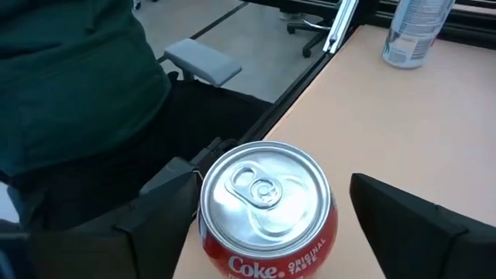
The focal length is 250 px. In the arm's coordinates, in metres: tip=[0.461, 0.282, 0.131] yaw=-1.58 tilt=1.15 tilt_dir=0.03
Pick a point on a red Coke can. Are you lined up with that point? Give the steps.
Red Coke can: at (267, 209)
Going straight down, the gripper lands at: (275, 183)
Error right in the picture ≈ -0.004 m
Error up in the picture ≈ -0.014 m
Picture right, in the arm's axes = (cos(yaw), sin(yaw)) = (cos(-1.58), sin(-1.58)) = (-0.009, -1.000)
Picture up, in the arm's axes = (-sin(yaw), cos(yaw)) = (1.000, -0.009)
Move = error right × picture right + error up × picture up = -0.004 × (-0.009, -1.000) + (-0.014) × (1.000, -0.009) = (-0.014, 0.004) m
Target = tip + move = (0.461, 0.282) + (-0.014, 0.004) = (0.447, 0.286) m
Length of the move = √((-0.014)² + 0.004²) = 0.015 m
Lined up (within 0.02 m)? 0.015 < 0.02, so yes
